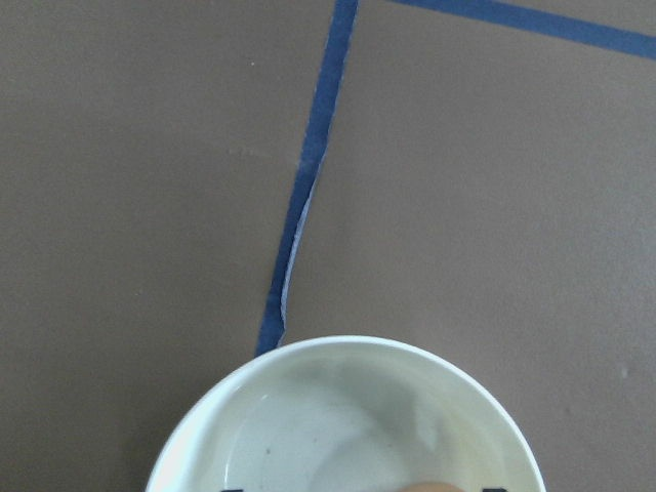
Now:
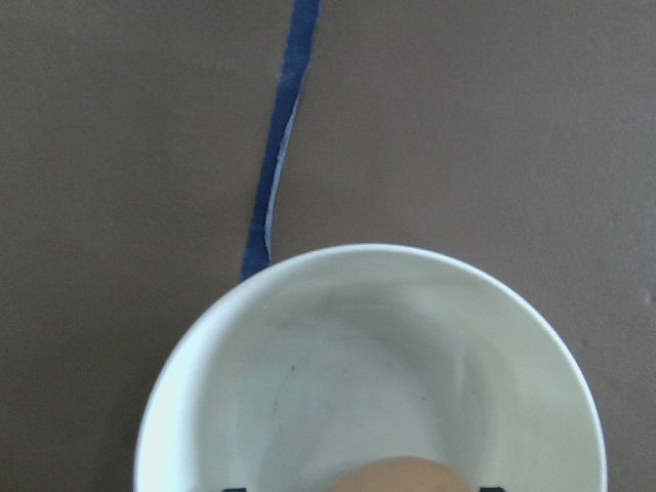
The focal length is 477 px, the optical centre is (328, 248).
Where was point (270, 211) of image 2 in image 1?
[286, 284]
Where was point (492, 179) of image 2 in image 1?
[486, 261]
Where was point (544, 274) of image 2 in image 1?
[532, 348]
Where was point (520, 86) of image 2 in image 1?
[513, 177]
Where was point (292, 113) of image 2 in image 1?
[309, 196]
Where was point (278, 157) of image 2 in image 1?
[295, 235]
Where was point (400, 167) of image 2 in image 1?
[404, 247]
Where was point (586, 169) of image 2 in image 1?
[571, 254]
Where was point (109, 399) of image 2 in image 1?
[134, 452]
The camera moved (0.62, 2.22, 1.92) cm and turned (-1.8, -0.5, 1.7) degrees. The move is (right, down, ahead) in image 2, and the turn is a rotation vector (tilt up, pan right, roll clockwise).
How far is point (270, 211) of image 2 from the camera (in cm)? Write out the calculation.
Same point in image 1: (286, 284)
Lens distortion: small
With the camera's turn undone = (286, 284) rotated by (1.8, 0.5, -1.7) degrees = (291, 270)
Disparity in y = 270 - 211 = 59 px
Pixels from centre = 270 - 248 = 22 px
Depth = (focal length * move down - pixels from centre * move ahead) / disparity = (477 * 2.22 - 22 * 1.92) / 59 = (1058.94 - 42.24) / 59 = 1016.7 / 59 = 17.2 cm
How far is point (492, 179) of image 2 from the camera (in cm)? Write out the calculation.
Same point in image 1: (486, 261)
Lens distortion: small
With the camera's turn undone = (486, 261) rotated by (1.8, 0.5, -1.7) degrees = (491, 241)
Disparity in y = 241 - 179 = 62 px
Pixels from centre = 241 - 248 = -7 px
Depth = (focal length * move down - pixels from centre * move ahead) / disparity = (477 * 2.22 - (-7) * 1.92) / 62 = (1058.94 - (-13.44)) / 62 = 1072.38 / 62 = 17.3 cm
